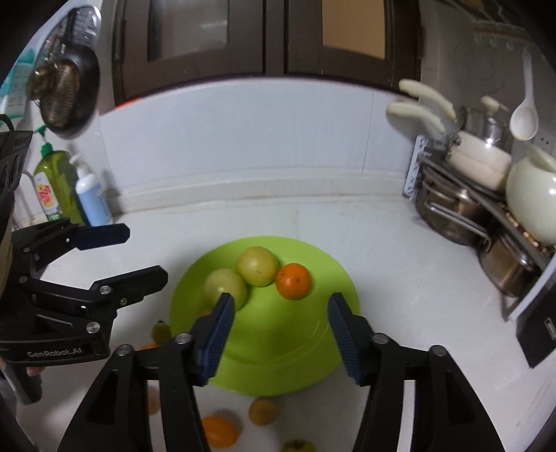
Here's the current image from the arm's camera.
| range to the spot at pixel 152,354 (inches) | 2.7 |
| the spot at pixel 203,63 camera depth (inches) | 12.2 |
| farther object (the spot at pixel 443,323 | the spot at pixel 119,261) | spot at pixel 119,261 |
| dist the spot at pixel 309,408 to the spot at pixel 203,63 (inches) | 22.8 |
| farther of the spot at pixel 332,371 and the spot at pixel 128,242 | spot at pixel 128,242 |
